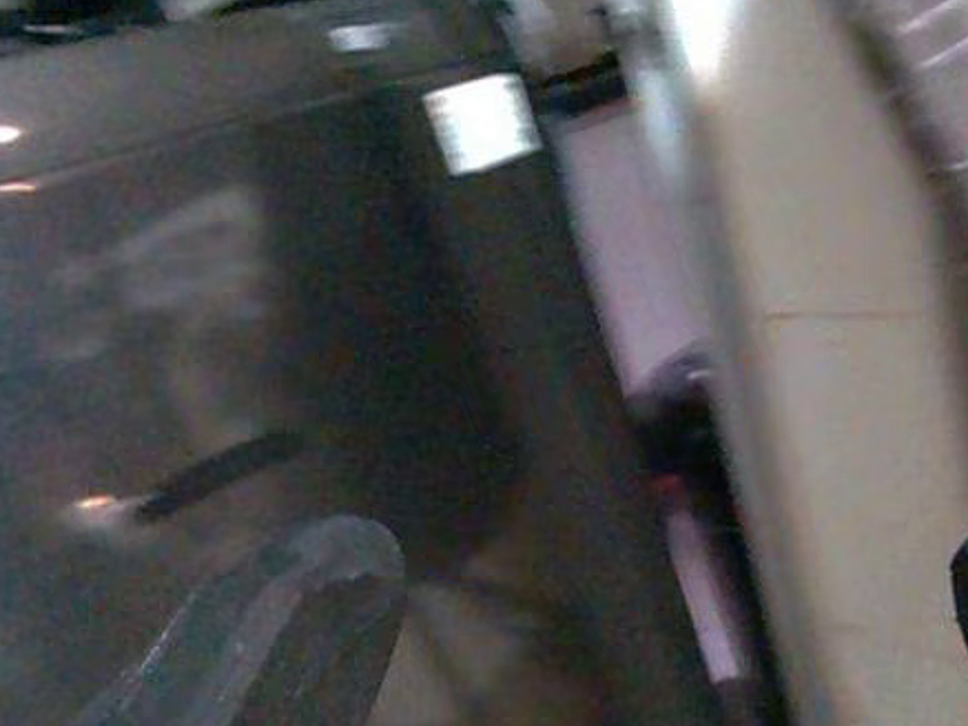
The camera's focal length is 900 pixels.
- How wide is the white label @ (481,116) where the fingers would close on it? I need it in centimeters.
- Around 5.0 centimeters.
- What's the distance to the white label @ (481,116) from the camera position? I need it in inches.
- Around 21.5 inches.
